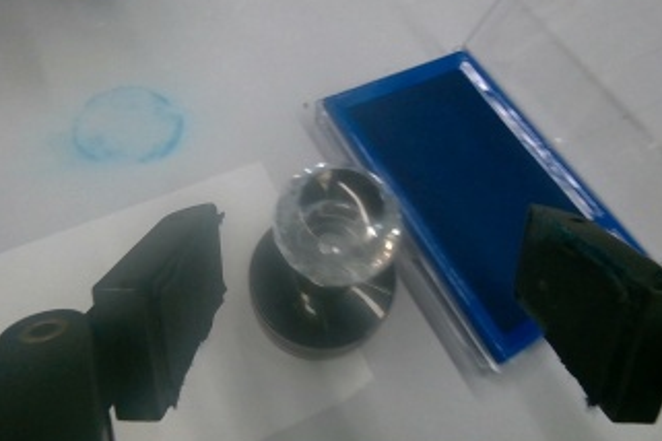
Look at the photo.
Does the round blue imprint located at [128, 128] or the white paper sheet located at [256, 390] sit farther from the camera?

The round blue imprint.

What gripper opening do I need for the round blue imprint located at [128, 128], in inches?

1.9 inches.

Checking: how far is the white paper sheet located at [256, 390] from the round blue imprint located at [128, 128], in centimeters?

13.0 centimeters.

